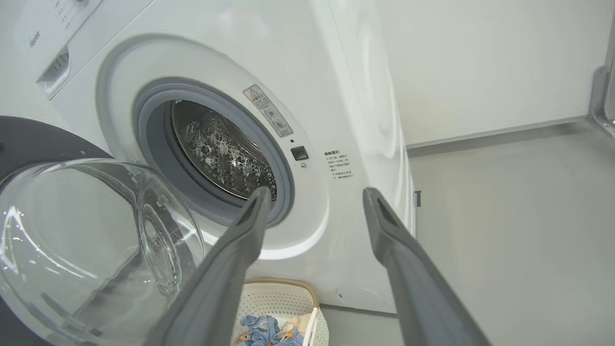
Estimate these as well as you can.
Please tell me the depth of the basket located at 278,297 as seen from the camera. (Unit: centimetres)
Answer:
about 59.7 cm
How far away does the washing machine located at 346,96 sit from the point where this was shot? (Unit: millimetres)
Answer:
about 257 mm
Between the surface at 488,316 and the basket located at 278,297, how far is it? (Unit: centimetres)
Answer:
about 45.3 cm
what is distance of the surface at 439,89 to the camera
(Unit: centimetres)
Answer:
about 80.0 cm
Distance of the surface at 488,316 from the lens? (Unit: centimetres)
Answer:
about 46.0 cm
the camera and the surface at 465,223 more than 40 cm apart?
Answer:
yes
